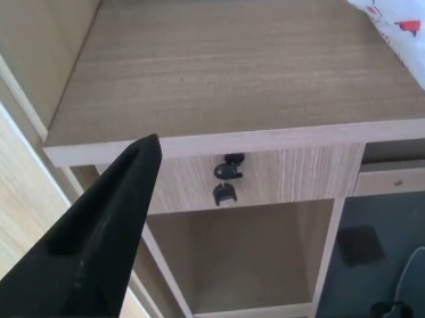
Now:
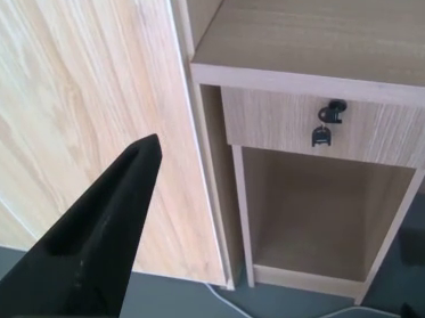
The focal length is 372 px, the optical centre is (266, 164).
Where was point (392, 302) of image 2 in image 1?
[346, 309]
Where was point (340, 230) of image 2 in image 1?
[277, 252]
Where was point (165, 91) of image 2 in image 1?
[23, 181]
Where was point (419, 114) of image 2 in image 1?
[324, 150]
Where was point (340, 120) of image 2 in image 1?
[240, 173]
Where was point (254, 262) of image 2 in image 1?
[194, 312]
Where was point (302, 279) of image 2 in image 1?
[249, 314]
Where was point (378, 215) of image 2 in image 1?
[311, 235]
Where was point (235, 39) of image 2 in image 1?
[98, 103]
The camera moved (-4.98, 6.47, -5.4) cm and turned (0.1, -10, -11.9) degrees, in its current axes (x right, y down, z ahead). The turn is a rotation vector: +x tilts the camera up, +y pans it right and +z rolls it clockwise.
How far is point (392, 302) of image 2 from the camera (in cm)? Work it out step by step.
Match in image 1: (346, 309)
Lens distortion: small
With the camera's turn undone = (346, 309) rotated by (-0.1, 10, 11.9) degrees = (383, 338)
Shift in y = 338 - 302 = 36 px
Pixels from centre = 338 - 164 = 174 px
Depth = (focal length * move down - pixels from centre * move ahead) / shift = (372 * 6.47 - 174 * (-5.4)) / 36 = (2406.84 - (-939.6)) / 36 = 3346.44 / 36 = 93.0 cm
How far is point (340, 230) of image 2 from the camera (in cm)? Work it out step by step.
Match in image 1: (277, 252)
Lens distortion: small
With the camera's turn undone = (277, 252) rotated by (-0.1, 10, 11.9) degrees = (324, 261)
Shift in y = 261 - 230 = 31 px
Pixels from centre = 261 - 164 = 97 px
Depth = (focal length * move down - pixels from centre * move ahead) / shift = (372 * 6.47 - 97 * (-5.4)) / 31 = (2406.84 - (-523.8)) / 31 = 2930.64 / 31 = 94.5 cm
